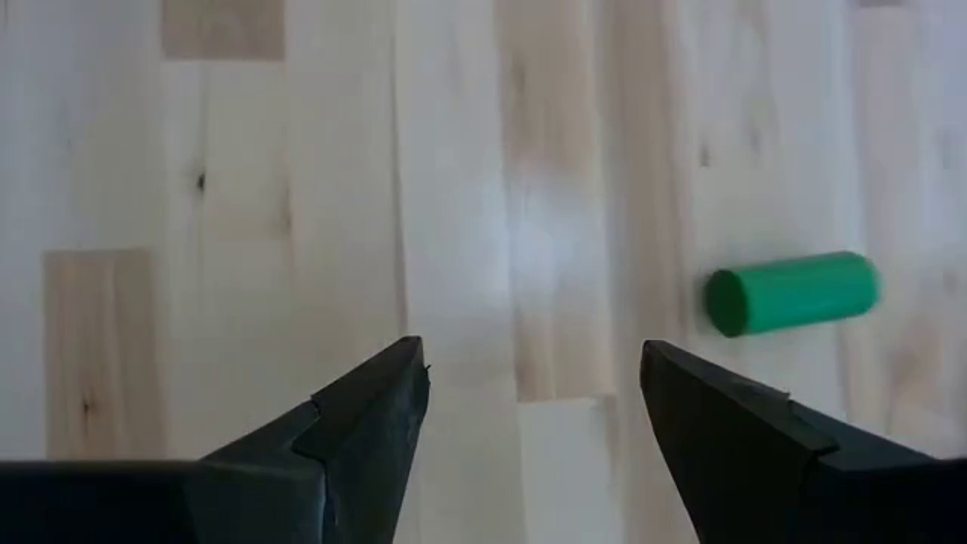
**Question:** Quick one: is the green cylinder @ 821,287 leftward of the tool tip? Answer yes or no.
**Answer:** No.

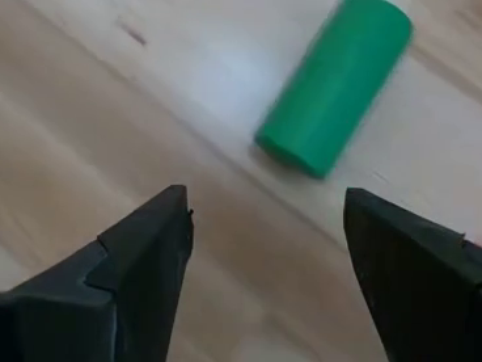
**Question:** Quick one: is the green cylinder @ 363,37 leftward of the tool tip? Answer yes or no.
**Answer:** No.

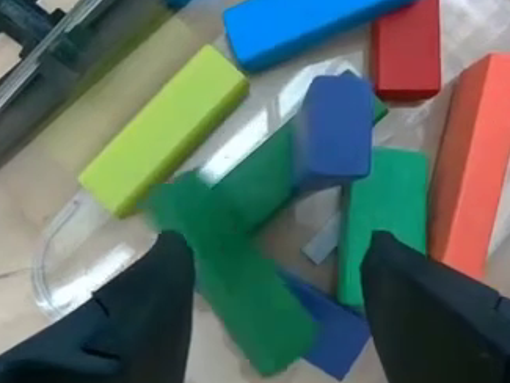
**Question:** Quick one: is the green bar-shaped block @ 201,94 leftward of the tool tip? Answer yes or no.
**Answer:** Yes.

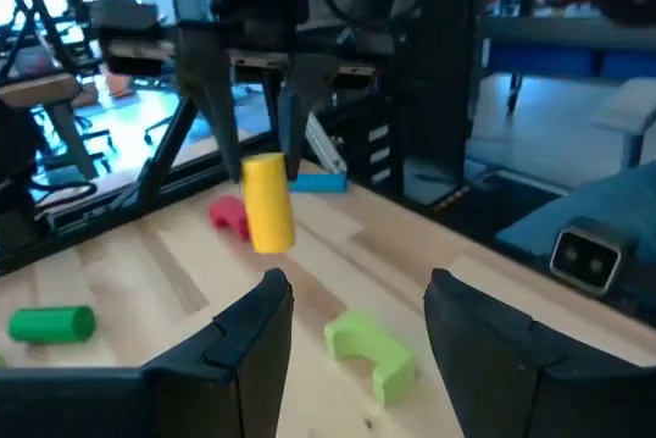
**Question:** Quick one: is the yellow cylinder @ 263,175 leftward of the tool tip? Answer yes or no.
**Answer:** Yes.

